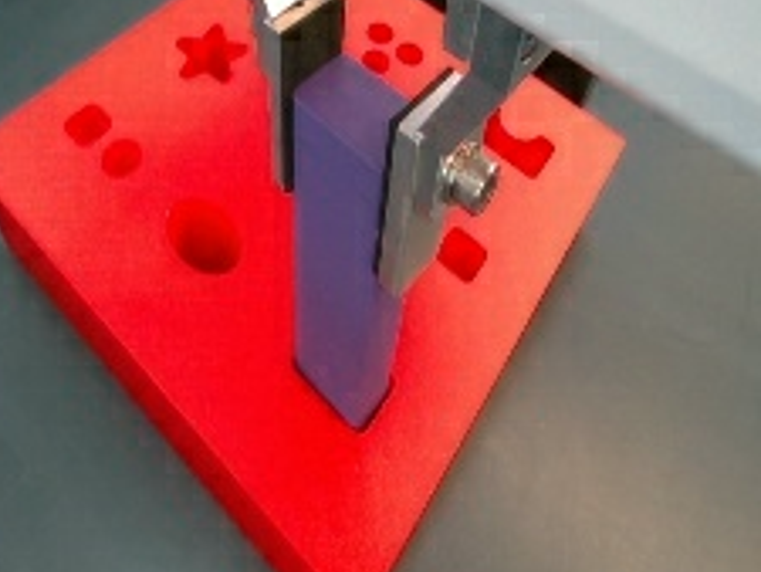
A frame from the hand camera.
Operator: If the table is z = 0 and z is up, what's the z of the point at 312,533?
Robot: approx. 5 centimetres
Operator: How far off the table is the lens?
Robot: approx. 22 centimetres
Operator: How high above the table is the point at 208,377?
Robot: approx. 5 centimetres
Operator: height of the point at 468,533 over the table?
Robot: approx. 0 centimetres
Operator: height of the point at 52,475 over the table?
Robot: approx. 0 centimetres
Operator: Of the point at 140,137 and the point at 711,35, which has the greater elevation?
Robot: the point at 711,35
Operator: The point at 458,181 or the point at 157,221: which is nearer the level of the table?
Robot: the point at 157,221
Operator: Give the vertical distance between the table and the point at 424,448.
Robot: approx. 5 centimetres
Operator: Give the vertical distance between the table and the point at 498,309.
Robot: approx. 5 centimetres
